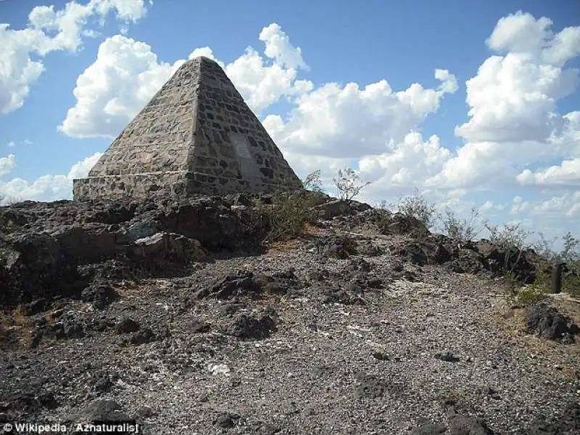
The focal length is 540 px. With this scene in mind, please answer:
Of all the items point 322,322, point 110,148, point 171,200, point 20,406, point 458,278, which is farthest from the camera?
point 110,148

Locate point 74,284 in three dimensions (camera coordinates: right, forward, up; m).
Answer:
(-2.41, 6.03, -0.74)

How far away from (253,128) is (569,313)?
7951 millimetres

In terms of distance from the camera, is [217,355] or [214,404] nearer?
[214,404]

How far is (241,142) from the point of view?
11.5m

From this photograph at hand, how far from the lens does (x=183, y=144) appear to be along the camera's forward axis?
10.5 meters

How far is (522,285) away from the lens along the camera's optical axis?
718 centimetres

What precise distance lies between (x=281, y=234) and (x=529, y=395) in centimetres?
502

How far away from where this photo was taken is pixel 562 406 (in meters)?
3.99

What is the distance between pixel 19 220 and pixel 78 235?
2239 mm

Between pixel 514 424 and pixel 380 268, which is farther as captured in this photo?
pixel 380 268

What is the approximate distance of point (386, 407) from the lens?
3.80 metres

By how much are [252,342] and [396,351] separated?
50.8 inches

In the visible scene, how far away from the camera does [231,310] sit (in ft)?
17.9

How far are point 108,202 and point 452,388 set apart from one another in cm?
681

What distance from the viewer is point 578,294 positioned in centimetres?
666

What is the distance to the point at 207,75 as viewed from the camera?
1200cm

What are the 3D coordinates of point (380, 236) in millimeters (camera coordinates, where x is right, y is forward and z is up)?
(1586, 9413, -336)

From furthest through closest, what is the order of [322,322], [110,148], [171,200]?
[110,148], [171,200], [322,322]

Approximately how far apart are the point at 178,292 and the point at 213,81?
7.20m

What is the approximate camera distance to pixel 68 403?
3819 mm

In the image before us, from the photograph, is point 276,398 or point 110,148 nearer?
point 276,398

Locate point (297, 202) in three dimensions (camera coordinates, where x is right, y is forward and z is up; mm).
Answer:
(126, 9375, 259)
